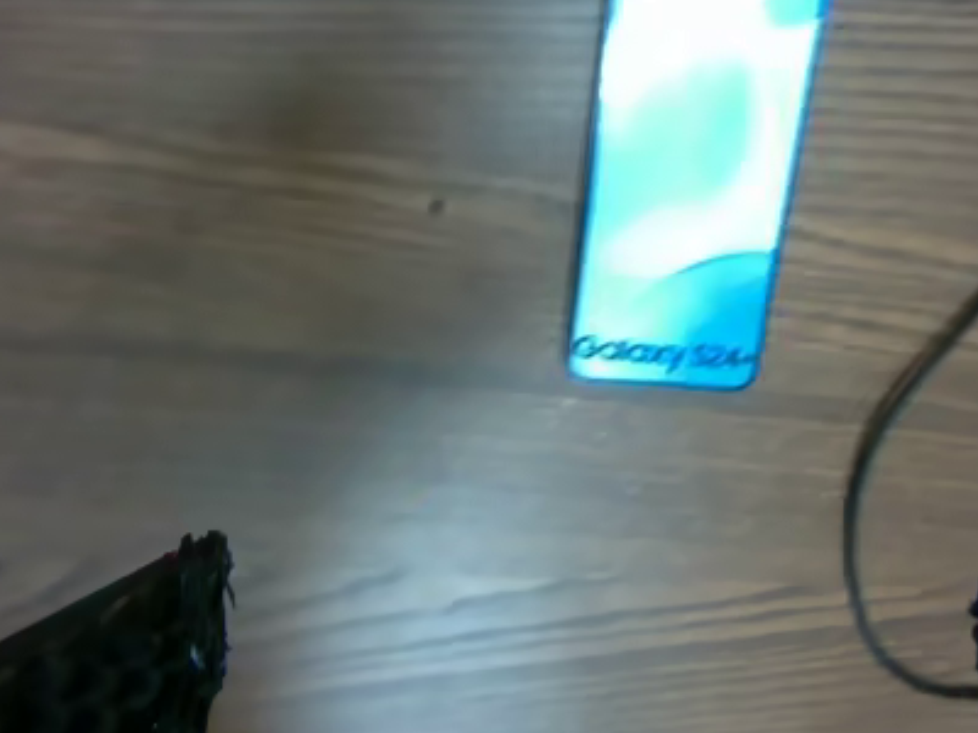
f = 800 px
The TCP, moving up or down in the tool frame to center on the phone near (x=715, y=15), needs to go 4.5 centimeters up.
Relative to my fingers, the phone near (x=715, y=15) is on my right.
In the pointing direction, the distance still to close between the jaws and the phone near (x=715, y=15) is 21.4 centimeters.
